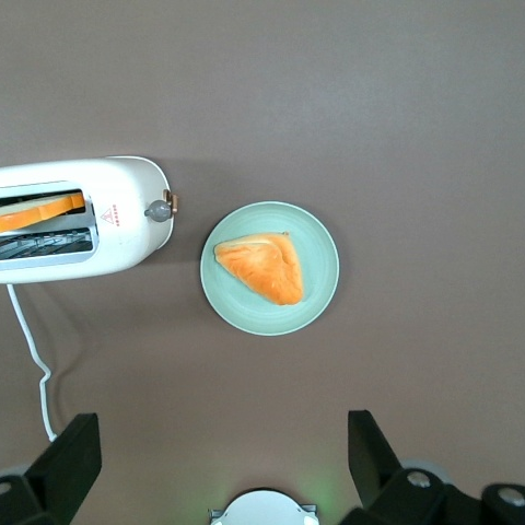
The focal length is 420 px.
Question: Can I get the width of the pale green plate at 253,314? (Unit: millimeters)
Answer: Probably around 200 mm.

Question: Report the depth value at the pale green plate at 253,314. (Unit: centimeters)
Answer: Around 63.8 cm.

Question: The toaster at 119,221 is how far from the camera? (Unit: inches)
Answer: 17.8 in or so.

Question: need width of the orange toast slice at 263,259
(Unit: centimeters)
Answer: The orange toast slice at 263,259: about 9.2 cm.

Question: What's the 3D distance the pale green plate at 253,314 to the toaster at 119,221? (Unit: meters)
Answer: Approximately 0.264 m.

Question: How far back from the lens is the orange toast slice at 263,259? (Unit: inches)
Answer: Approximately 22.8 in.

